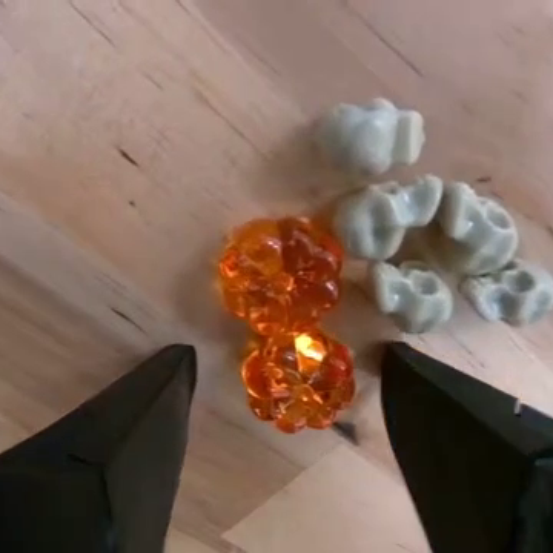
Aiming the tool tip at the tiny orange pumpkin-like trinket at x=283, y=255 without moving forward requires 0.3 centimetres left and 2.8 centimetres up.
